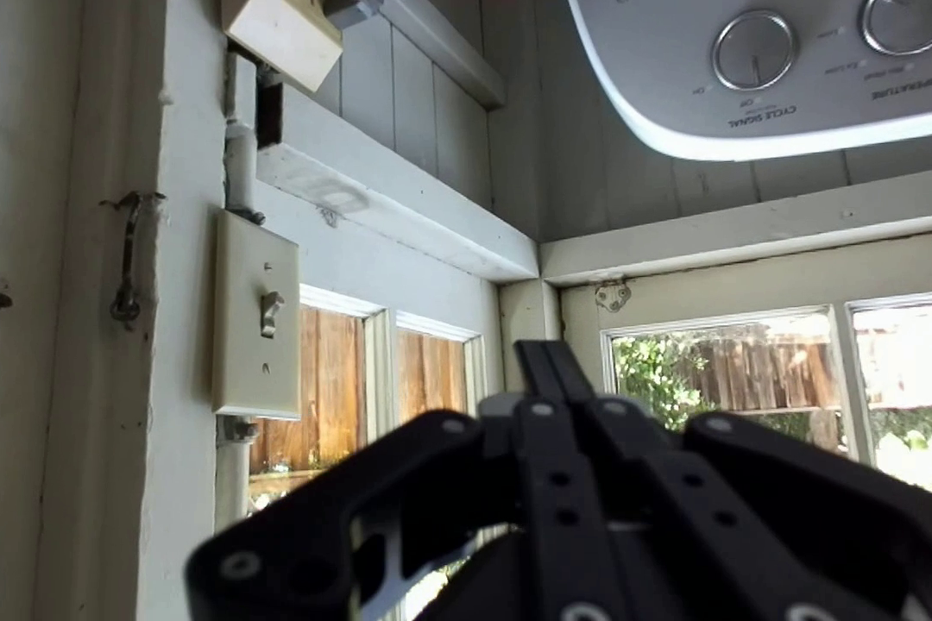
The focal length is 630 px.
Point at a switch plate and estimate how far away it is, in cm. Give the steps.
Location: (255, 363)
Edge pixels: (255, 416), (260, 228)
Apparent size = √((260 − 255)² + (416 − 228)²) = 188 px
Actual size ≈ 11.0 cm
Distance from the camera = focal length × actual size ÷ apparent size = 630 × 11.0 ÷ 188 = 36.9 cm
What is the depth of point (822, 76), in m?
0.426
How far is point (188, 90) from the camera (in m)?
0.350
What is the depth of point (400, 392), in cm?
58.0
